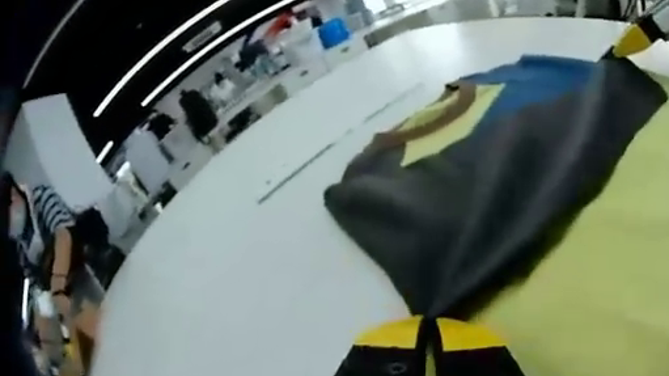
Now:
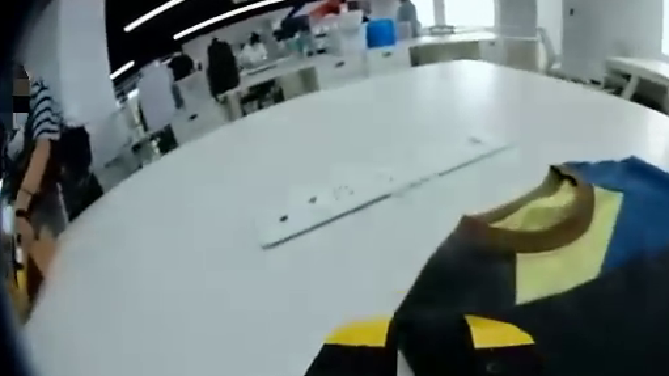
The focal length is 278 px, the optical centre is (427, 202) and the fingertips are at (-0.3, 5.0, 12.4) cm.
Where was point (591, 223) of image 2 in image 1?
[467, 109]
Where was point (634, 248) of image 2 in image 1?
[502, 114]
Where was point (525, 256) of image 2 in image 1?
[412, 141]
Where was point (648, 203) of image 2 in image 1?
[529, 83]
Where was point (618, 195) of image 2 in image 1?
[500, 86]
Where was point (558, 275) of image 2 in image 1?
[433, 146]
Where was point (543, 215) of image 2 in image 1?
[429, 115]
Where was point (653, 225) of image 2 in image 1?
[528, 97]
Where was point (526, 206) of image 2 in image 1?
[418, 113]
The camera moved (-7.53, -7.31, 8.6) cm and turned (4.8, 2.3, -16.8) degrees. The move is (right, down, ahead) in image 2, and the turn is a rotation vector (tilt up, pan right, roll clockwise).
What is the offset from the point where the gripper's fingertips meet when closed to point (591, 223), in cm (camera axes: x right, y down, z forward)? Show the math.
Same point in image 1: (467, 109)
Lens distortion: too large to triangulate
Depth ~ 18.9 cm
Right of the camera ~ 12.8 cm
Down from the camera ~ 1.6 cm
From the fingertips = (right, down, depth) - fingertips = (12.8, 1.6, 18.9) - (-0.3, 5.0, 12.4) = (13.1, -3.4, 6.5) cm
If I closed now, would that point be between the fingertips? no
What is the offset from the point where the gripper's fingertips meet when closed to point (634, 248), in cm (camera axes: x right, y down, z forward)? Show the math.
Same point in image 1: (502, 114)
Lens distortion: too large to triangulate
Depth ~ 16.1 cm
Right of the camera ~ 15.3 cm
Down from the camera ~ 3.4 cm
From the fingertips = (right, down, depth) - fingertips = (15.3, 3.4, 16.1) - (-0.3, 5.0, 12.4) = (15.6, -1.6, 3.7) cm
If I closed now, would that point be between the fingertips? no
